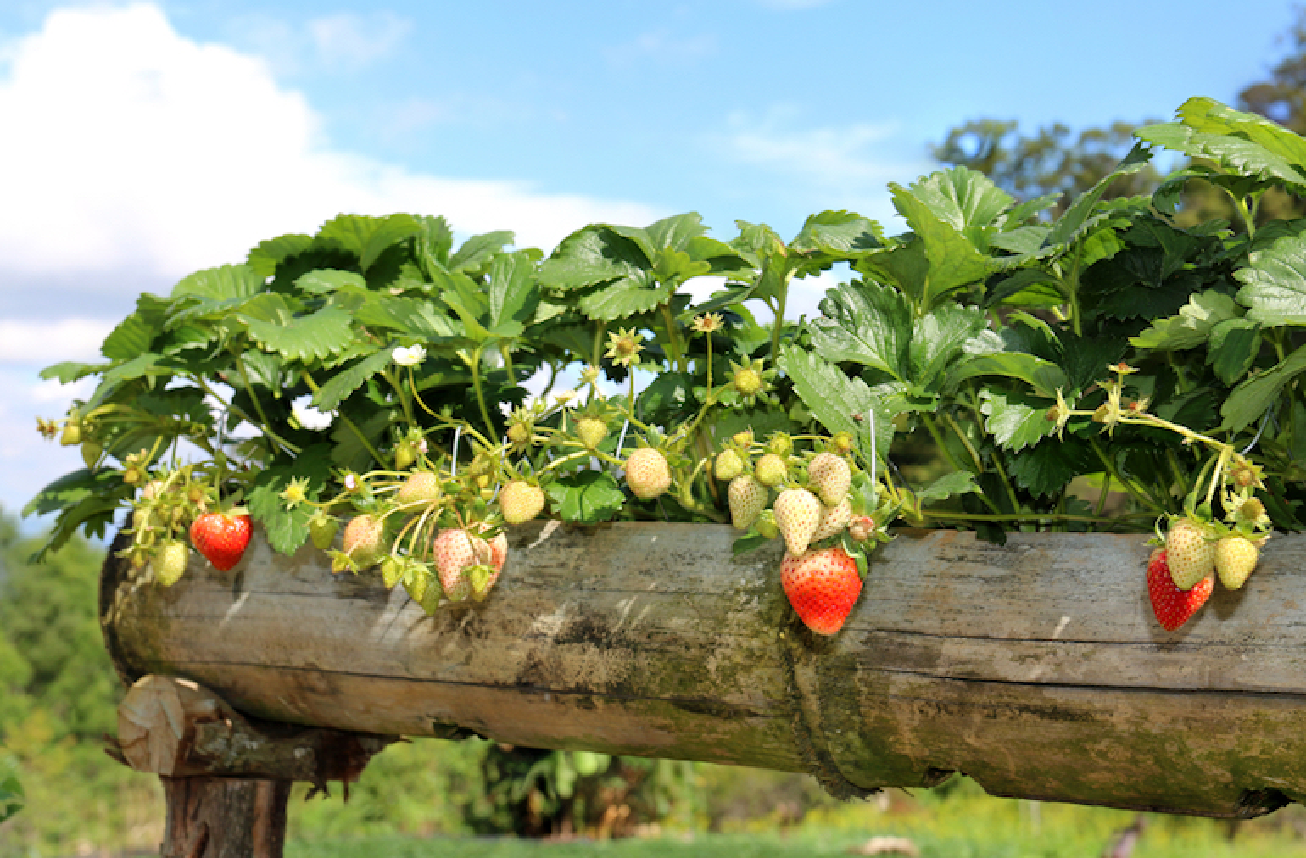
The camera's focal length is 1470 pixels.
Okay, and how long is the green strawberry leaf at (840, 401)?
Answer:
approximately 6.9 cm
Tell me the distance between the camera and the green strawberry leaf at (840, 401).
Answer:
approximately 71.5 cm
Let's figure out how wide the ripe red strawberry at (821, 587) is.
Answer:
approximately 3.4 cm
